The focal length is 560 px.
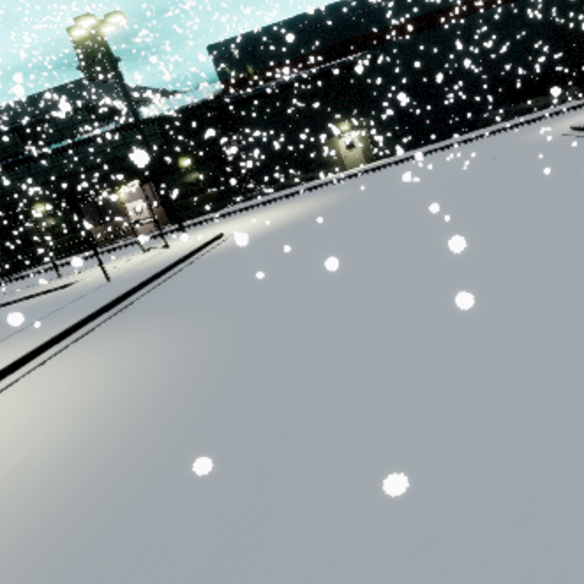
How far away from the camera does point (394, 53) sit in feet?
129

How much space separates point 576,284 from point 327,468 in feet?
12.7

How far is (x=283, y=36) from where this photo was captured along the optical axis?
4032 cm

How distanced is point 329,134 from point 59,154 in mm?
20033

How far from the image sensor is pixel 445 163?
26066 mm

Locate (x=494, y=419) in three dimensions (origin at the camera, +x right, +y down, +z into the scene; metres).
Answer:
(1.64, 1.02, 4.32)

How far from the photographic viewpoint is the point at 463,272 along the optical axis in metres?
8.44

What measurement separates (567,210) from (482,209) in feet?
9.69

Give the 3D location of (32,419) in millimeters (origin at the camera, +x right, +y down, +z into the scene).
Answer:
(-3672, 1857, 9129)

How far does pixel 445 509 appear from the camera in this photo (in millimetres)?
3576

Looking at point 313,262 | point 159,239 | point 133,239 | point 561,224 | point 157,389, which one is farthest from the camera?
point 133,239

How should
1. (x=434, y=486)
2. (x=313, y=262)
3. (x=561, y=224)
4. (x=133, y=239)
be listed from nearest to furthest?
(x=434, y=486) < (x=561, y=224) < (x=313, y=262) < (x=133, y=239)

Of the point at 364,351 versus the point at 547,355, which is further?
the point at 364,351

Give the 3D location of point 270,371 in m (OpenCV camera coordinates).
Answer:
(-0.22, 1.01, 7.35)

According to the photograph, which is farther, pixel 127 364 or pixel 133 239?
pixel 133 239

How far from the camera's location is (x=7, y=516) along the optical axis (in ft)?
20.2

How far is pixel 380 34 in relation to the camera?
3920 centimetres

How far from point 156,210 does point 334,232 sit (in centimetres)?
3342

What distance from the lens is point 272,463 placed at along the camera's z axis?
16.6ft

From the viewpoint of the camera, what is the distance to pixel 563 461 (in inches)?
139

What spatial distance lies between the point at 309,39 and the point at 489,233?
113ft

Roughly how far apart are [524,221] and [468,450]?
287 inches
